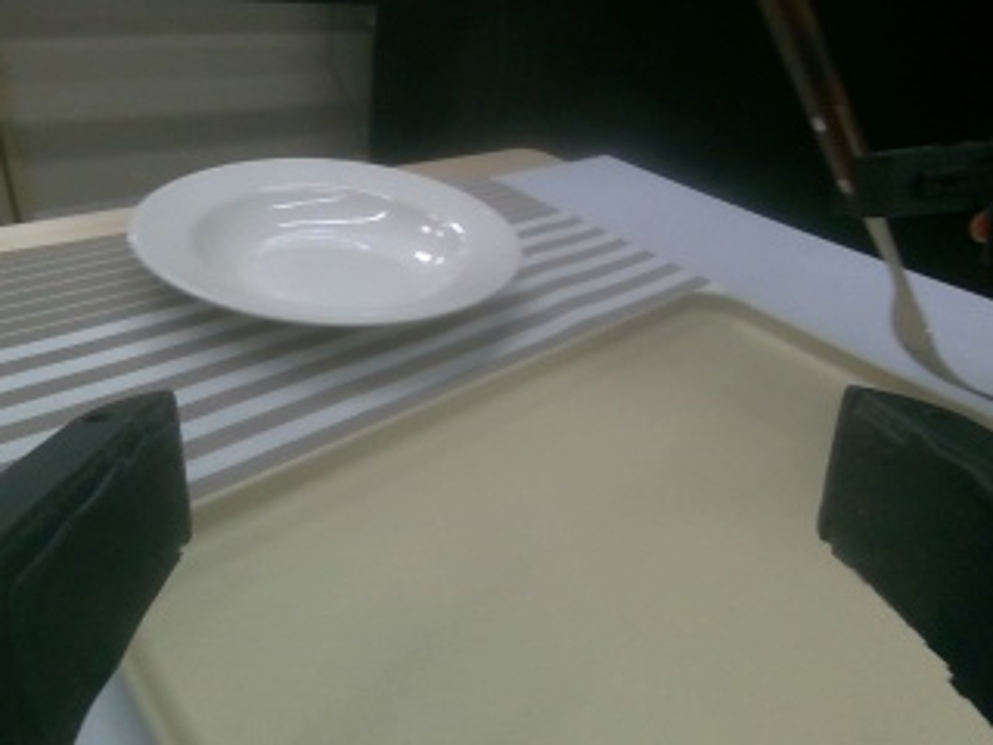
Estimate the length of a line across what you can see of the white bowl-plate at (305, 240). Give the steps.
True size ≈ 20.6 cm
Opposite edges: (131, 242), (516, 242)
Apparent size = 516 - 131 = 385 px
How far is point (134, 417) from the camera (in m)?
0.082
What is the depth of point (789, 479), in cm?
29.4
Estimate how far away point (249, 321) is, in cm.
34.5
